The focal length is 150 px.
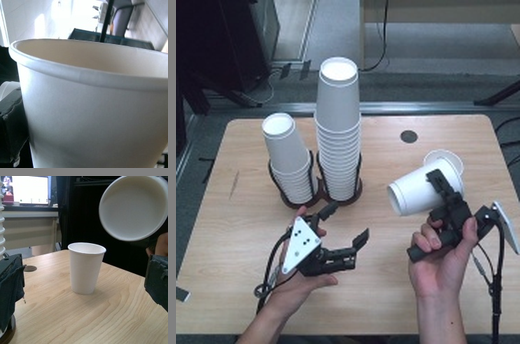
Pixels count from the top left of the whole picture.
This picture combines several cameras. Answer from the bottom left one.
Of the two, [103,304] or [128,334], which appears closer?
[128,334]

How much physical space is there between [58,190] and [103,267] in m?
1.24

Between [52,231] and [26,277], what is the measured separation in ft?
5.34

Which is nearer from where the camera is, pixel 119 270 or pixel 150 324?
pixel 150 324

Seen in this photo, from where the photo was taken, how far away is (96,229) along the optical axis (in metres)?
1.46

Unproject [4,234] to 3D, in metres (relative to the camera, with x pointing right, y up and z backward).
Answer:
(-0.837, 0.270, -1.523)

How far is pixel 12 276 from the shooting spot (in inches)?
3.00

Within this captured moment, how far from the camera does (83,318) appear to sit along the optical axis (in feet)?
0.96

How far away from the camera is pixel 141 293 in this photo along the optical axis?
0.40 meters

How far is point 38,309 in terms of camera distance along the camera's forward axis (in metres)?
0.30

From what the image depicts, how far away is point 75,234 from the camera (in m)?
1.62

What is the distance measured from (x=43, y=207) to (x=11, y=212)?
31.4cm

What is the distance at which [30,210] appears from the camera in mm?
1457

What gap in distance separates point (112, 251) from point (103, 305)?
1096 millimetres

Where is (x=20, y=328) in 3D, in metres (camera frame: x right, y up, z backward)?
(-0.109, -0.117, -0.250)

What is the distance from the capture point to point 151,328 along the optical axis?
28.9 cm

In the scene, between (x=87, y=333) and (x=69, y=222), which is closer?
(x=87, y=333)
